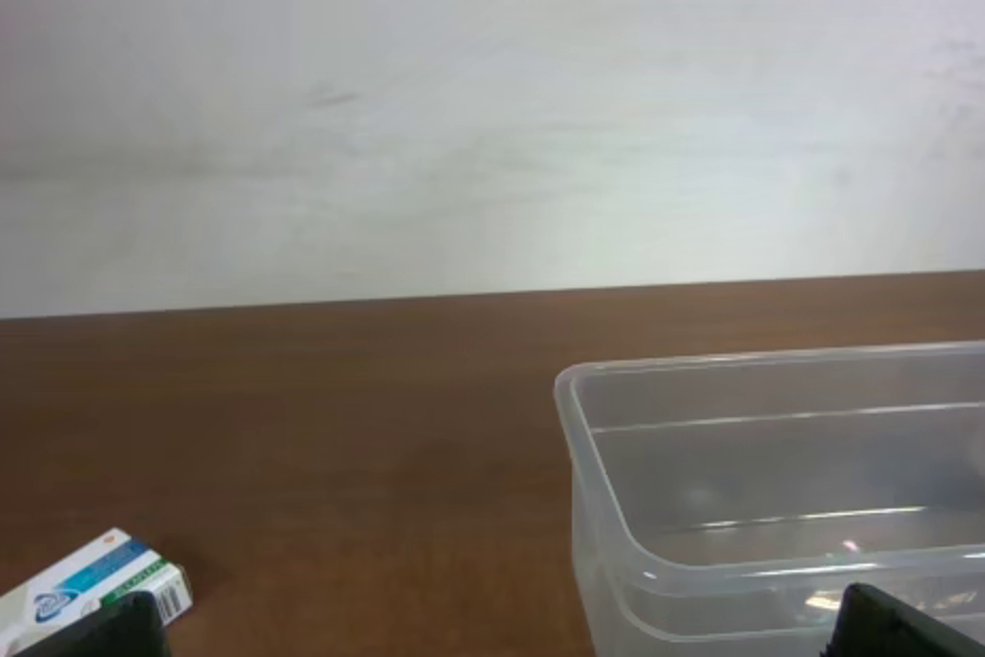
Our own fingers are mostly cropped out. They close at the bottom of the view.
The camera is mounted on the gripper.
The gripper tips — how far from the box at pixel (x=115, y=569)? Reply in plain English.
27.3 cm away.
Compared with the jaws, is the container at pixel (x=793, y=475) on the left or the right? Reply in plain English.
Right.
Would the gripper still be short of the container at pixel (x=793, y=475) after advancing 51 cm in the direction it points?
No.
